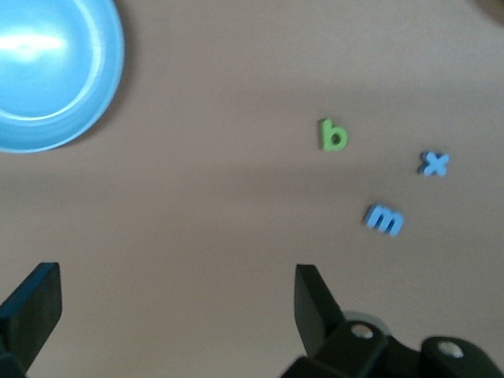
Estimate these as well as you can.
lateral and vertical fingertip move to the blue plate at (12, 36)	17.3 cm left; 13.8 cm up
fingers to the blue plate at (12, 36) forward along the tool axis	23.0 cm
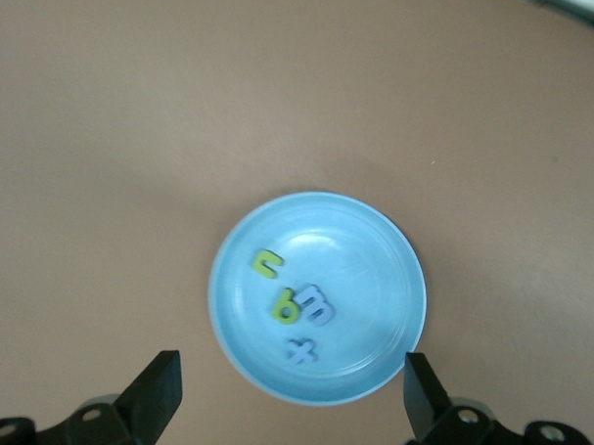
fingers to the blue plate at (318, 291) forward along the tool axis	19.9 cm
